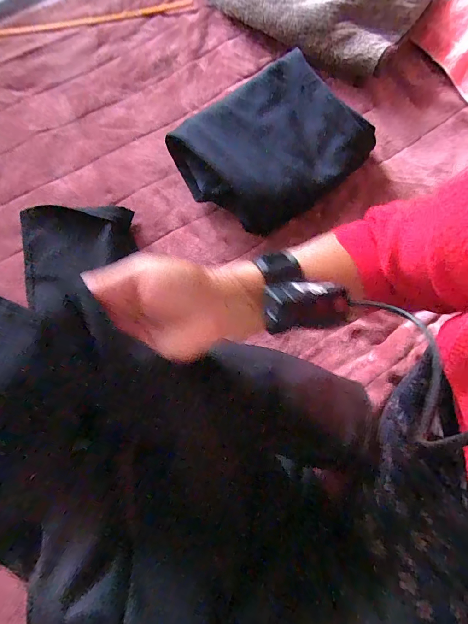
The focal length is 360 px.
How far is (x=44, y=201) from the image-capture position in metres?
0.63

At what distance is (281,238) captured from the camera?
2.000 feet

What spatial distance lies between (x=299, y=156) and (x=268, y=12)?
0.31m

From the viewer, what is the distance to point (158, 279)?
28.2 cm

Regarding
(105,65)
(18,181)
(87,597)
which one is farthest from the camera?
(105,65)

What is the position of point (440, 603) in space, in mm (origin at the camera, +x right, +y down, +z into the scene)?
(193, 272, 337)

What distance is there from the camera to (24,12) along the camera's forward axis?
743 millimetres

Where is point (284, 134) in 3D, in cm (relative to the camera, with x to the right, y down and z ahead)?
(8.3, -28.8, 58.5)

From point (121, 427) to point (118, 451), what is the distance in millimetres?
30

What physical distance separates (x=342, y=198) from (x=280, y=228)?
0.12m

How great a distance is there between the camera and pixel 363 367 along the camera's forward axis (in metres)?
0.53

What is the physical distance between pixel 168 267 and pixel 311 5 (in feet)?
2.13

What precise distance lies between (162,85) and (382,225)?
605 millimetres

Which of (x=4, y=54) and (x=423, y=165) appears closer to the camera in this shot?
(x=423, y=165)

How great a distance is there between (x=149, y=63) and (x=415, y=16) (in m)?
0.50

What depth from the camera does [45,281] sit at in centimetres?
57.2

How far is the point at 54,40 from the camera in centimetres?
73.7

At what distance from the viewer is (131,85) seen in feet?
2.31

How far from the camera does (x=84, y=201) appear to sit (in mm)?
629

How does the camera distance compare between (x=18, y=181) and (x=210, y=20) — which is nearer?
(x=18, y=181)

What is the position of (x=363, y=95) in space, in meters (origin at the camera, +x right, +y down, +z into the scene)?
(0.246, -0.411, 0.682)

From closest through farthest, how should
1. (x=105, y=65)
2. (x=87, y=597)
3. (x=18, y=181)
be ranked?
1. (x=87, y=597)
2. (x=18, y=181)
3. (x=105, y=65)

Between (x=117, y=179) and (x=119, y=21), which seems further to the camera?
(x=119, y=21)
